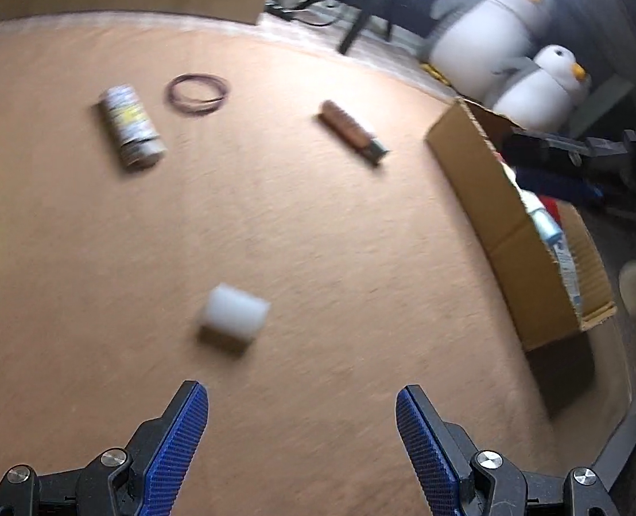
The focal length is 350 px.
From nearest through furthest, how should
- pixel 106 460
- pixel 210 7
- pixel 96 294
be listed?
pixel 106 460 → pixel 96 294 → pixel 210 7

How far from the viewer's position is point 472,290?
27.2 centimetres

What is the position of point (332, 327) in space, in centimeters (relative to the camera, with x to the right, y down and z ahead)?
(0.8, 3.9, 19.7)

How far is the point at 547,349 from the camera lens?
0.291 metres

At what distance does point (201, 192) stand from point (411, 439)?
176 millimetres

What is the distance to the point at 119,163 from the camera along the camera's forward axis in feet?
0.618

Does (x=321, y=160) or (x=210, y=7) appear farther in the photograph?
(x=210, y=7)

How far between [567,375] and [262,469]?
1.092 ft

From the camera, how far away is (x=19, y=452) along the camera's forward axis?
0.093 m

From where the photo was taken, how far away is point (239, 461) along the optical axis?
0.139 meters

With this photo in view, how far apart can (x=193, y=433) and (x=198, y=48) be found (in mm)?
333

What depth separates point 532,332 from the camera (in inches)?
10.77

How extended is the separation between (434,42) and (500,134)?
9.15 inches

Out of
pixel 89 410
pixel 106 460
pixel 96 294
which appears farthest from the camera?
pixel 96 294

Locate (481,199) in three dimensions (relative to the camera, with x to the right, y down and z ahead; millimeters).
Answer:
(160, -60, 317)

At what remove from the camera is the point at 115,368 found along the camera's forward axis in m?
0.135

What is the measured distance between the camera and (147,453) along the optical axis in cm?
6.9

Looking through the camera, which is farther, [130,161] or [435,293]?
[435,293]

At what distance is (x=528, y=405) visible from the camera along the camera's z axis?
0.242 metres

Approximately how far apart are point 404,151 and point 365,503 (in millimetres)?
301

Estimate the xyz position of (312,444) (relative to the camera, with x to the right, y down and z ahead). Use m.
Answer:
(-0.002, 0.092, 0.158)

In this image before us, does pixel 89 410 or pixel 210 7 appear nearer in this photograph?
pixel 89 410

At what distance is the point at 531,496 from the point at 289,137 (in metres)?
0.266
